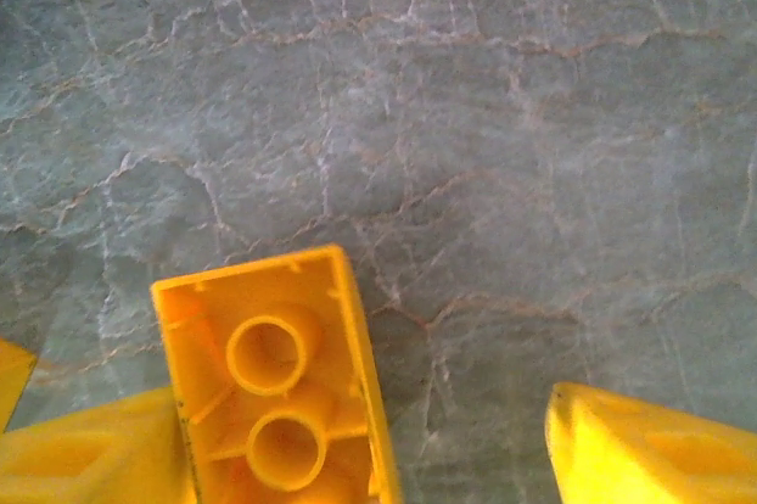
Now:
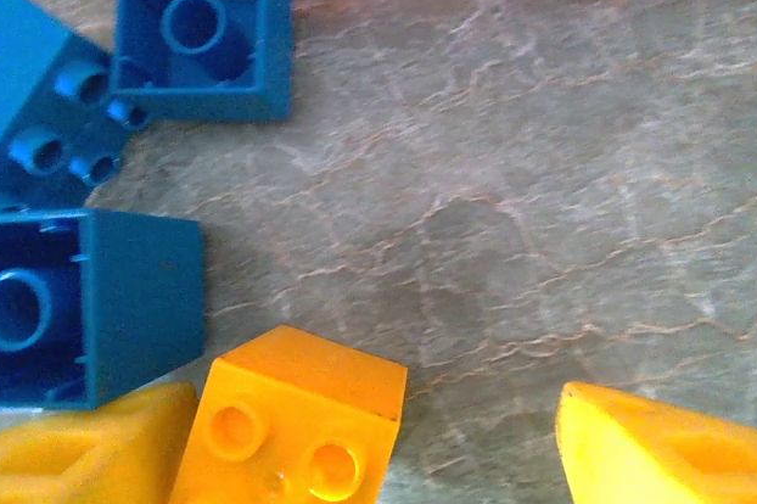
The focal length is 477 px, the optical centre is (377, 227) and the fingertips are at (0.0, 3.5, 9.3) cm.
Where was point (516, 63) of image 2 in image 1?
[220, 13]
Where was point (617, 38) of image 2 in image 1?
out of view
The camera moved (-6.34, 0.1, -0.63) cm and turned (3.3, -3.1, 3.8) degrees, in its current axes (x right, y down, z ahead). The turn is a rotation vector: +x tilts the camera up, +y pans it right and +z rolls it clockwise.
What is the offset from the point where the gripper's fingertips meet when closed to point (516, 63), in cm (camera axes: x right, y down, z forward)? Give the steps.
Match in image 1: (220, 13)
Lens distortion: small
With the camera's turn undone = (220, 13) rotated by (-3.3, 3.1, -3.8) degrees = (239, 58)
Shift in x = 239 − 516 = -277 px
Pixels from centre = 239 − 377 = -138 px
Depth = (focal length × move right − pixels from centre × move ahead) ÷ shift = (477 × (-6.34) − (-138) × (-0.63)) ÷ (-277) = (-3024.18 − 86.94) ÷ (-277) = -3111.12 ÷ (-277) = 11.2 cm
Right of the camera = (x − centre x) × depth ÷ focal length = (516 − 377) × 11.2 ÷ 477 = 3.3 cm
Down from the camera = (y − centre y) × depth ÷ focal length = (63 − 227) × 11.2 ÷ 477 = -3.9 cm
Offset = (right, down, depth) − fingertips = (3.3, -3.9, 11.2) − (0.0, 3.5, 9.3) = (3.3, -7.4, 1.9) cm
Would closing now pinch that exact spot? no
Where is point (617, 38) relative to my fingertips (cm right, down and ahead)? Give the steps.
Match in image 1: out of view, so can't triangulate
Estimated depth ≈ 10.9 cm
Right of the camera = (x − centre x) × depth ÷ focal length = (617 − 377) × 10.9 ÷ 477 = 5.5 cm
Down from the camera = (y − centre y) × depth ÷ focal length = (38 − 227) × 10.9 ÷ 477 = -4.3 cm
Offset = (right, down, depth) − fingertips = (5.5, -4.3, 10.9) − (0.0, 3.5, 9.3) = (5.5, -7.8, 1.6) cm
Would closing now pinch that exact spot? no
